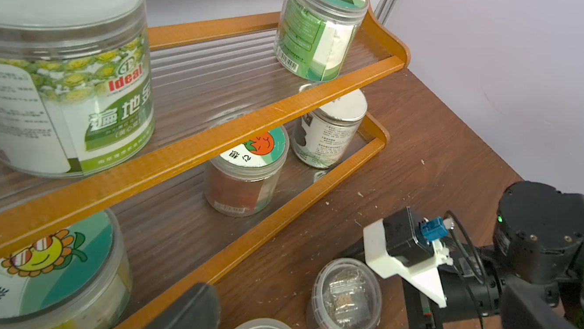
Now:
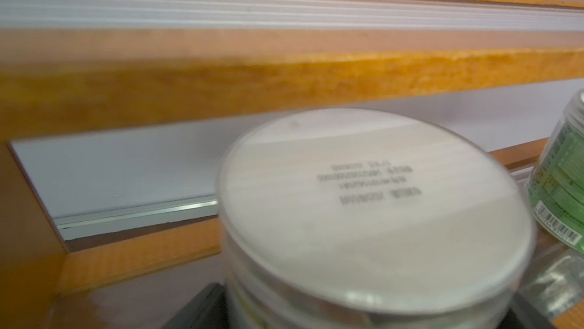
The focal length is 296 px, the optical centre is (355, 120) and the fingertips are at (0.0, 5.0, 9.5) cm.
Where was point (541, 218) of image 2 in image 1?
[279, 57]
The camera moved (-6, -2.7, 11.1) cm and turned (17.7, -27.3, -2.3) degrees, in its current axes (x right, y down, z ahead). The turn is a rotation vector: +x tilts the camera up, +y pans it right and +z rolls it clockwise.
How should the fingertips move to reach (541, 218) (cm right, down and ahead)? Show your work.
In image 1: (279, 57)
Lens distortion: small
With the camera's turn undone = (279, 57) rotated by (-17.7, 27.3, 2.3) degrees = (425, 151)
Shift in x = 425 - 541 = -116 px
Pixels from centre = 425 - 355 = 70 px
Depth = (focal length × move right - pixels from centre × move ahead) / shift = (296 × (-6) - 70 × 11.1) / (-116) = (-1776 - 777) / (-116) = -2553 / (-116) = 22.0 cm
Right of the camera ≈ 13.8 cm
Down from the camera ≈ 6.8 cm
Offset = (right, down, depth) - fingertips = (13.8, 6.8, 22.0) - (0.0, 5.0, 9.5) = (13.8, 1.8, 12.5) cm
Between the fingers? no
